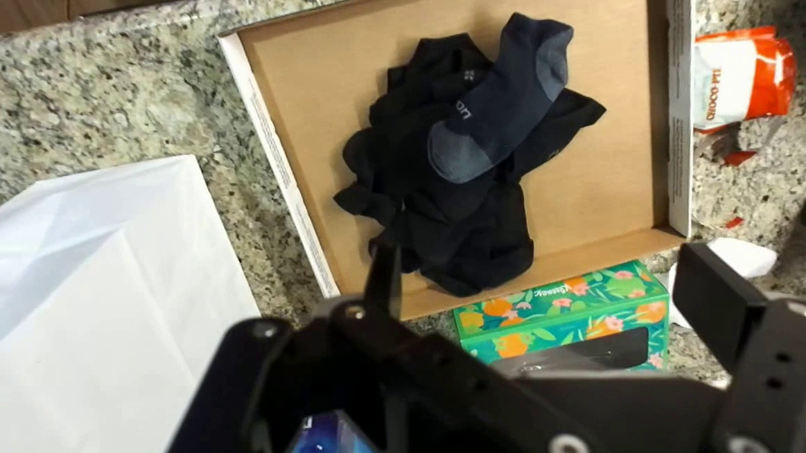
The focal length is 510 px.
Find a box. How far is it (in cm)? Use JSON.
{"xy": [608, 303], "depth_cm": 53.7}
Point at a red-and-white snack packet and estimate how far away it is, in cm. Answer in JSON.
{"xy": [746, 67], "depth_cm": 48.3}
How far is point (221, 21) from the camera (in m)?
0.442
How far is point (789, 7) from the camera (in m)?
0.510
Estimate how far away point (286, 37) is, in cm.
45.1
